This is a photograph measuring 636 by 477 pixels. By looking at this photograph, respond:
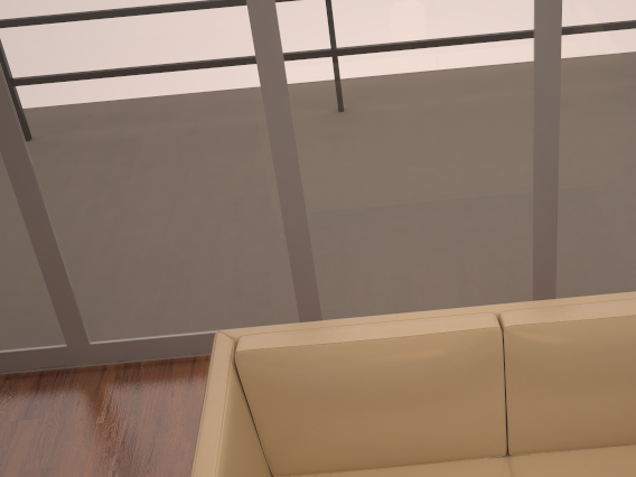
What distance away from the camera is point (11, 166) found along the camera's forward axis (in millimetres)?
3983

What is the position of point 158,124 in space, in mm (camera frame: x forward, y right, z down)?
(3895, -597, -420)

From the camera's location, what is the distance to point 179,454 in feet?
12.6

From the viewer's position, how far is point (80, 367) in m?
4.45

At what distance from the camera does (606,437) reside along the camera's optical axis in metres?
2.96

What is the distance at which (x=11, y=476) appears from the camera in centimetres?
386

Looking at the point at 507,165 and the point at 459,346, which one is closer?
the point at 459,346

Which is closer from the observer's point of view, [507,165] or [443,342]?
[443,342]

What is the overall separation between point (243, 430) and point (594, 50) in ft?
6.41

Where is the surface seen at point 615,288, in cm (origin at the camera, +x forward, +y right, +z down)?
(420, 129, 21)

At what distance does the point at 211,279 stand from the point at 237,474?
161 cm

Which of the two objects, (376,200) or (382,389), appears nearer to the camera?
(382,389)

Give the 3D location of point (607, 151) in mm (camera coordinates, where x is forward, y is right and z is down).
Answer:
(3904, 1143, -343)

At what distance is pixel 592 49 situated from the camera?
3713 mm

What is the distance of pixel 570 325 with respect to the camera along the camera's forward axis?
2.87 meters

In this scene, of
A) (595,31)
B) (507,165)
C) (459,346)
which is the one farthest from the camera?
(507,165)

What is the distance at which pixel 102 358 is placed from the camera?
442 centimetres

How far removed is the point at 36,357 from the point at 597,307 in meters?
2.58

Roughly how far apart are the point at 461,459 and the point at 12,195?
6.93 ft

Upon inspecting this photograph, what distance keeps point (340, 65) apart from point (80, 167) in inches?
42.9

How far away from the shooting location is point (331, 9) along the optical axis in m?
3.67

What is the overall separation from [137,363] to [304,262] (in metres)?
0.91

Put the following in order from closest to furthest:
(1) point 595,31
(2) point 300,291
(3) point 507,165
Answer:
(1) point 595,31, (3) point 507,165, (2) point 300,291
